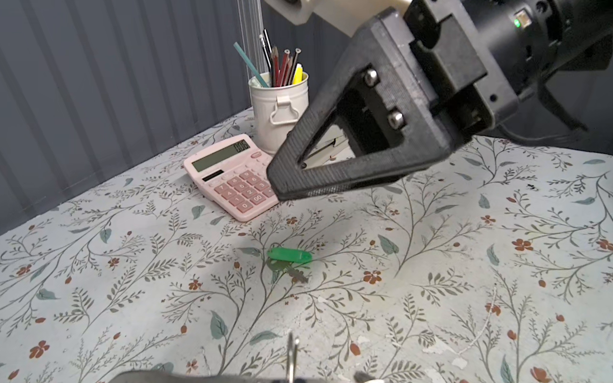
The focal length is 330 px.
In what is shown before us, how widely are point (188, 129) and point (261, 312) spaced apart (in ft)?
1.641

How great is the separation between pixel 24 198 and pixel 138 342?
34.6 cm

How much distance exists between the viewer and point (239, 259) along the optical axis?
357 millimetres

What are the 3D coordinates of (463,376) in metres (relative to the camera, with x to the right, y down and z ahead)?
(0.115, 0.129, 0.242)

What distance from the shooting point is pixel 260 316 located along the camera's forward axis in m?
0.292

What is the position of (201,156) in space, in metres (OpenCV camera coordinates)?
(-0.157, -0.047, 0.480)

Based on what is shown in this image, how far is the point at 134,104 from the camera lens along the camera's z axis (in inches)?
22.69

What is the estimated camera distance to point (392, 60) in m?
0.154

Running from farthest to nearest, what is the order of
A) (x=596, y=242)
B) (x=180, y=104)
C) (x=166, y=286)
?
(x=180, y=104) → (x=596, y=242) → (x=166, y=286)

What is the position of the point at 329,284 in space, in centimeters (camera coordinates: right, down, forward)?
(2.1, 8.7, 32.0)

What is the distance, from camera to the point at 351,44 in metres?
0.161

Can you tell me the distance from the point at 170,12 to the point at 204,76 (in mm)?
126

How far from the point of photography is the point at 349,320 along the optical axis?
28.6 centimetres

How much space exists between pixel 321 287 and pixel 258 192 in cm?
16.9

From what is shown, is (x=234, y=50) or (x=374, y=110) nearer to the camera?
(x=374, y=110)

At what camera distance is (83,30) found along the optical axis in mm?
486

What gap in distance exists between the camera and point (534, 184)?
0.442 meters

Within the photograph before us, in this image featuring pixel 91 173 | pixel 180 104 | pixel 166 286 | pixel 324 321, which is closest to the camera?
pixel 324 321

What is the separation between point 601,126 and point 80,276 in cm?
74.3

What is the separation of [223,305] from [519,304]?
10.48 inches

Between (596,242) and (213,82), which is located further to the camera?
(213,82)

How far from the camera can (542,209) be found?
40.1 centimetres
